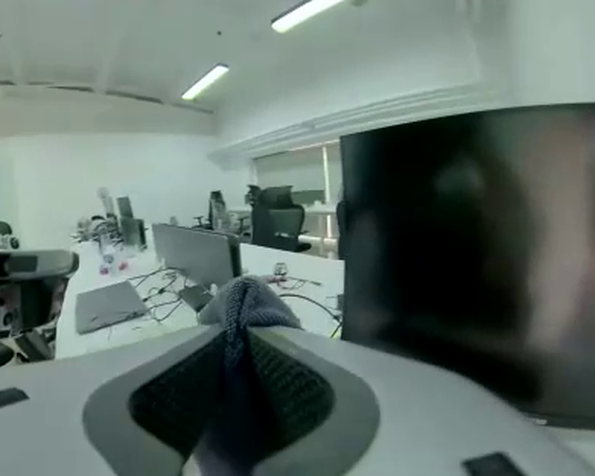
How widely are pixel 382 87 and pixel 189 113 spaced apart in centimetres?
354.0

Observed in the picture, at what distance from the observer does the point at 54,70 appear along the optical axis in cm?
155.7

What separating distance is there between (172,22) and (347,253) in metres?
3.189

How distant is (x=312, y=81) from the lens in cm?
287.3

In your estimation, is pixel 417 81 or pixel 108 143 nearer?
pixel 417 81

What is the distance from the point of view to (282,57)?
2788 mm

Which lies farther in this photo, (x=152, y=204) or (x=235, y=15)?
(x=152, y=204)

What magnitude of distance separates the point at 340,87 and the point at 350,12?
0.944 metres

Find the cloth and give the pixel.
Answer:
(224, 426)

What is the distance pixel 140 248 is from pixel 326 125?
288.5 cm

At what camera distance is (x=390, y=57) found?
2.241 metres

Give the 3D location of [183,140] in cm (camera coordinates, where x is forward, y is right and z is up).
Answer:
(372.4, -211.9, 184.7)

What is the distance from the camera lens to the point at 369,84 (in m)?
2.507

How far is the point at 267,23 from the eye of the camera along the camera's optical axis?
2.101 metres

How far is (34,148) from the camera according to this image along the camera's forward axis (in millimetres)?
1747

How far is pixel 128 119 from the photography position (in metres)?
2.882

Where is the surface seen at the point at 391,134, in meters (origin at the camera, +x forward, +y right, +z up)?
(0.265, 0.120, 0.122)

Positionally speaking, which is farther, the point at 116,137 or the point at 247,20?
the point at 116,137
